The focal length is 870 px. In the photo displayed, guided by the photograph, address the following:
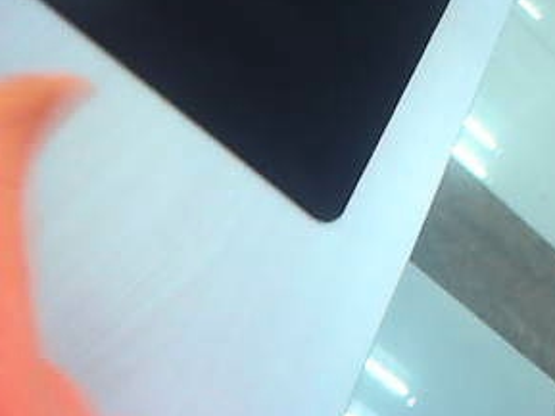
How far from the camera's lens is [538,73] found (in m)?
2.065

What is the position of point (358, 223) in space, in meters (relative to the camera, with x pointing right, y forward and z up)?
(0.046, 0.502, -0.009)

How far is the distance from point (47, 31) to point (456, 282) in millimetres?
1226

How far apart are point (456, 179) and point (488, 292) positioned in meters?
0.235

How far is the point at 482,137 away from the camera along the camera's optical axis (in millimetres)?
1827

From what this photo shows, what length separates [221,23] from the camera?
50.6cm

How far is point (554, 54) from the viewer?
2151 millimetres

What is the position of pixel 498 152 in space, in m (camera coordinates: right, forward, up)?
(0.473, 1.833, 0.118)

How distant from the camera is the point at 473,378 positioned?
148.7cm

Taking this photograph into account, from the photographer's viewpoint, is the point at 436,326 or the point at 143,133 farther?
the point at 436,326

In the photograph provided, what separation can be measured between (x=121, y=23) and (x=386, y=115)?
0.576 ft

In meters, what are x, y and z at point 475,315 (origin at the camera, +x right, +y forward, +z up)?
(0.356, 1.560, -0.196)

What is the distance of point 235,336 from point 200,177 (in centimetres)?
8.4

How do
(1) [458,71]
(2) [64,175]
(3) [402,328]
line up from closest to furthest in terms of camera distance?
(2) [64,175] < (1) [458,71] < (3) [402,328]

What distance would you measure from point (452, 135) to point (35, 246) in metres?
0.296

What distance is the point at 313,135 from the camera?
50.9 cm

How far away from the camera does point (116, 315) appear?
1.314 ft

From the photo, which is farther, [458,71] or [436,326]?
[436,326]

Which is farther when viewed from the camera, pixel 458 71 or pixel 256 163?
pixel 458 71

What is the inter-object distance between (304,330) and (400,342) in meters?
1.013

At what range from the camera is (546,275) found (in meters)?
1.724

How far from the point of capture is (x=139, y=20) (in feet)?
1.556

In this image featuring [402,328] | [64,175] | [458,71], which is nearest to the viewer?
[64,175]
